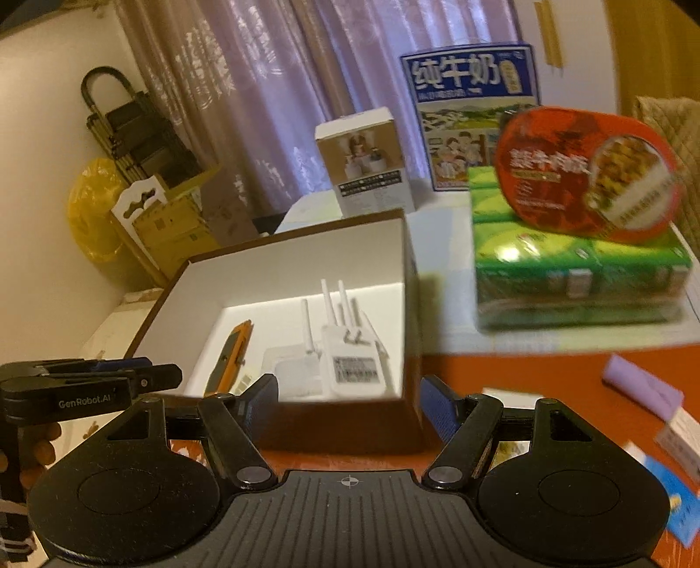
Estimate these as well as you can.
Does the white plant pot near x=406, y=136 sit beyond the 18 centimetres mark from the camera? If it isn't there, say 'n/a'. n/a
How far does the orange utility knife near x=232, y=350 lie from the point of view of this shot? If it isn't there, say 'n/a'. 43.5 centimetres.
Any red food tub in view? Yes.
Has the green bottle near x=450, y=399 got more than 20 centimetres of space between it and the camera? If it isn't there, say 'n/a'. n/a
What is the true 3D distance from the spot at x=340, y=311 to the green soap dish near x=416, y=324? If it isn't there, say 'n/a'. n/a
